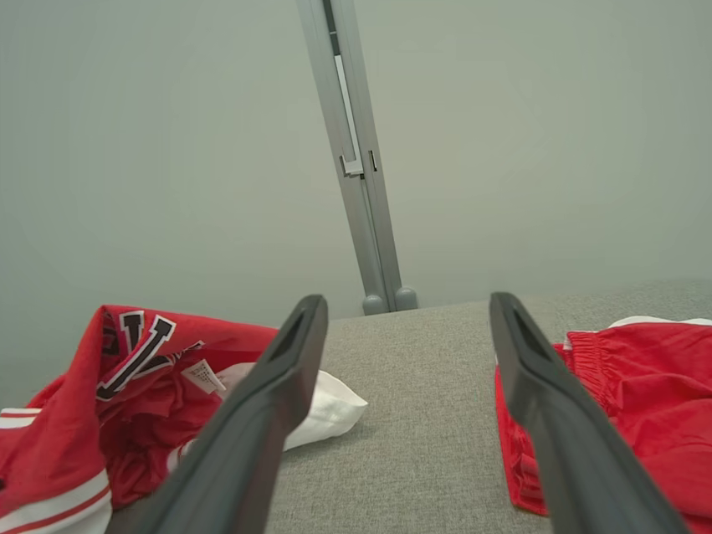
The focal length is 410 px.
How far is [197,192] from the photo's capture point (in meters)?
0.663

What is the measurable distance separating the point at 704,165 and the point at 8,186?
1.086 metres

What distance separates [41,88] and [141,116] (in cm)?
14.5

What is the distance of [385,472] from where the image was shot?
0.805ft

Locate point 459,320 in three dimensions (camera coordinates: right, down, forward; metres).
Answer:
(0.102, 0.052, 0.395)

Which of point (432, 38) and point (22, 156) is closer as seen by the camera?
point (432, 38)

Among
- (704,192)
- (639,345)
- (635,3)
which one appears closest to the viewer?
(639,345)

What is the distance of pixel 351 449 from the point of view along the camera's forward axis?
0.266m

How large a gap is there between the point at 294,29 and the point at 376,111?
0.152 meters

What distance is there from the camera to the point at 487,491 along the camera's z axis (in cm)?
22.1

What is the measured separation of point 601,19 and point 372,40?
0.312 m

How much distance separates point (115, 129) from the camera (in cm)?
63.2

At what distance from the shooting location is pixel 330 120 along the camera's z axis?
61.0cm

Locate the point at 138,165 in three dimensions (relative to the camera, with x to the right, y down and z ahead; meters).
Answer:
(-0.328, -0.154, 0.651)

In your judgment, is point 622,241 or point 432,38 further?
point 622,241

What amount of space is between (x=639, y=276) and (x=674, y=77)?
12.53 inches

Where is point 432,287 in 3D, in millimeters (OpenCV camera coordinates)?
(133, 36, 705)

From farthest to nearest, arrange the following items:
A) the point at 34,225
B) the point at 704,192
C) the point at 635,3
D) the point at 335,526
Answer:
the point at 34,225, the point at 704,192, the point at 635,3, the point at 335,526

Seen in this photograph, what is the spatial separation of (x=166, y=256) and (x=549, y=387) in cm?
72.3

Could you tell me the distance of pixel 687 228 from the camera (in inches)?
24.69

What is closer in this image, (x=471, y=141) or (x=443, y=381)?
(x=443, y=381)

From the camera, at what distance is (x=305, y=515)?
0.759 ft

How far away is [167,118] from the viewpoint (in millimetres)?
622
